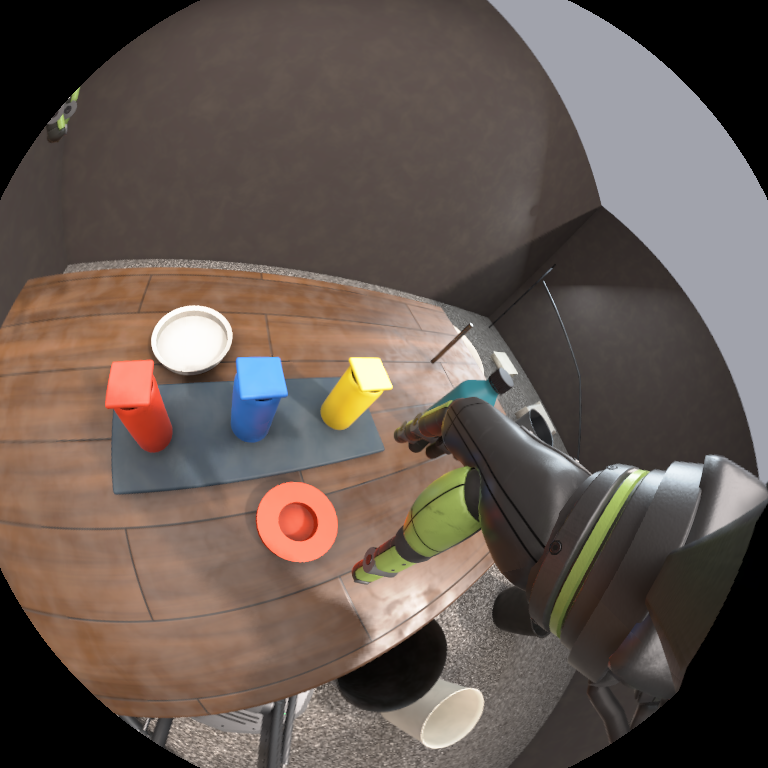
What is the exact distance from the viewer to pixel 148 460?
0.18 metres

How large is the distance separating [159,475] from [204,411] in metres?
0.09

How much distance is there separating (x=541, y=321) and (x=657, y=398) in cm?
193.6

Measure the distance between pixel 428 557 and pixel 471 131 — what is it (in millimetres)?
2225

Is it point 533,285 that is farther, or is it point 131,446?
point 533,285

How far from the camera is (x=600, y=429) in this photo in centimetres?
242.5

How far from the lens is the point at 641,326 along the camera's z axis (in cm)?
192.0

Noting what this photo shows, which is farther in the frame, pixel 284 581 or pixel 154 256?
pixel 154 256

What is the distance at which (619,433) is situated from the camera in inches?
86.98

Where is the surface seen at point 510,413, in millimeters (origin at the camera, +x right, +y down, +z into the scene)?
(1271, 296, 2355)

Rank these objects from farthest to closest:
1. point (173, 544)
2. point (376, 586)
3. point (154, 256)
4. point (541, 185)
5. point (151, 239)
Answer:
point (541, 185)
point (154, 256)
point (151, 239)
point (376, 586)
point (173, 544)

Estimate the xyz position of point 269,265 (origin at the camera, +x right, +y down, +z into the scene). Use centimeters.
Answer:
(-86.4, -89.4, 166.3)

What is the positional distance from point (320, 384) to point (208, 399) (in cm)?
16.1

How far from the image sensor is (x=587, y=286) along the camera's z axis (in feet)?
7.99

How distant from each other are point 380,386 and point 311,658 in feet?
1.06

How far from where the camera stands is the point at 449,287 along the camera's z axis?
8.956 ft

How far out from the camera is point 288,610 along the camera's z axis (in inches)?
7.12

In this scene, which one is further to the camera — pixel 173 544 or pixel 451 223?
pixel 451 223

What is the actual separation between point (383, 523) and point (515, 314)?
379.4cm

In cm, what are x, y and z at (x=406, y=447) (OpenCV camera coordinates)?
(3.5, 10.0, 39.5)

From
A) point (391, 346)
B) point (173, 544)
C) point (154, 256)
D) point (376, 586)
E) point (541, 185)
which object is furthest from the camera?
point (541, 185)

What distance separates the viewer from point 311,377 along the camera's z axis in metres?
0.37

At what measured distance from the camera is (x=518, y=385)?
2882 millimetres
